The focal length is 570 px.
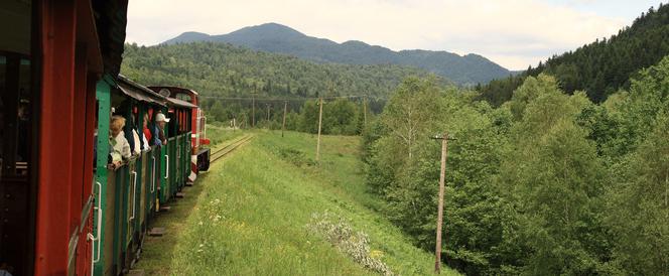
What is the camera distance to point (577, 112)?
41938 mm

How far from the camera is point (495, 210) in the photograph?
30203 millimetres

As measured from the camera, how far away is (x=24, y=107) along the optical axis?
232cm

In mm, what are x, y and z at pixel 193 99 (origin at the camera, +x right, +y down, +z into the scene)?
(-5062, -1397, 20391)

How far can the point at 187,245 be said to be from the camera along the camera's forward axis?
10742 millimetres

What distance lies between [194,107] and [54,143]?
17.0m

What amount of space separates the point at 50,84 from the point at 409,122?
45650 millimetres

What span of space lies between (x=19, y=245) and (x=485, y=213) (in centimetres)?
2972

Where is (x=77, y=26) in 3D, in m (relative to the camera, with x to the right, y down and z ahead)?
(-1.22, -0.53, 2.67)

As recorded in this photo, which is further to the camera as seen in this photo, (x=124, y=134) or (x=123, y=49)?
(x=124, y=134)

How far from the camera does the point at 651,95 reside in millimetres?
40594

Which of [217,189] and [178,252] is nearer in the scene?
[178,252]

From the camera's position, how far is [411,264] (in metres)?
21.8

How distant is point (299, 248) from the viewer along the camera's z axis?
42.7ft

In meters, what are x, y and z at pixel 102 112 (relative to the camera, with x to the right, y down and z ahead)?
(-2.14, -0.24, 5.23)

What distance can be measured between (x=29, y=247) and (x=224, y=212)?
11714 millimetres

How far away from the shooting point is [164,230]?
12.2 m

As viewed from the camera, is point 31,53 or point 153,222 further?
point 153,222

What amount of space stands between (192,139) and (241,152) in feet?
44.1

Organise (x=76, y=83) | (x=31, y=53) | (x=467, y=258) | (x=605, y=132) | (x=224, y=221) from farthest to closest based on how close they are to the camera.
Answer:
(x=605, y=132), (x=467, y=258), (x=224, y=221), (x=76, y=83), (x=31, y=53)

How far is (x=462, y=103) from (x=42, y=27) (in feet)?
191

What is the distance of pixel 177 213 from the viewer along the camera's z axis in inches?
577

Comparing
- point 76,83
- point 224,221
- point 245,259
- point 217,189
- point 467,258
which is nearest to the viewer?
point 76,83
